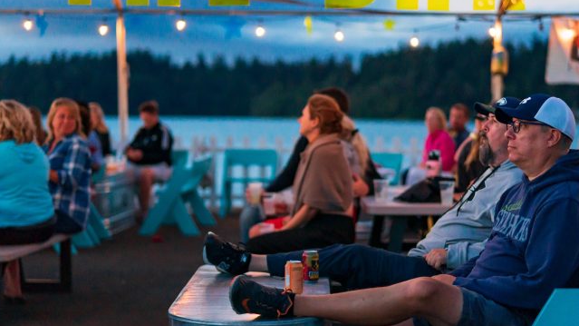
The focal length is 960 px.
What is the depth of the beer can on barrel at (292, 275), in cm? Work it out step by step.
Edges: (295, 260), (295, 294)
Actual size: about 11.1 cm
Size in the image = 294 - 260 = 34 px
Depth = focal length * actual size / size in the image = 960 * 11.1 / 34 = 313.4 cm
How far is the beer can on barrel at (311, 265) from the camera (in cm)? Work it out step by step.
Edges: (310, 249), (311, 281)
Actual size: about 11.6 cm
Size in the image = sqrt((311 - 310)^2 + (281 - 249)^2) = 32 px
Depth = focal length * actual size / size in the image = 960 * 11.6 / 32 = 348.0 cm
